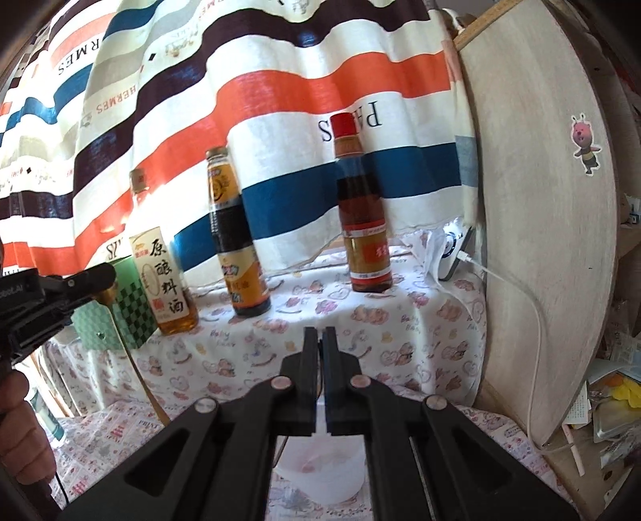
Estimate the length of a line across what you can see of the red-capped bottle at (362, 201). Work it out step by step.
True span ~ 5.8 cm
Edges: (338, 206), (380, 199)
Apparent span = sqrt((380 - 338)**2 + (206 - 199)**2) = 43 px
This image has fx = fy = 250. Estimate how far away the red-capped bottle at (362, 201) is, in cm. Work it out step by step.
Distance = focal length * true span / apparent span = 250 * 5.8 / 43 = 33.7 cm
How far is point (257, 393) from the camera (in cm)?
7.1
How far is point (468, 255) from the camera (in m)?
0.284
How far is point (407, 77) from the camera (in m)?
0.243
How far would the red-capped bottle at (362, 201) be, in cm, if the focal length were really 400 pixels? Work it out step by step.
Distance = focal length * true span / apparent span = 400 * 5.8 / 43 = 54.0 cm
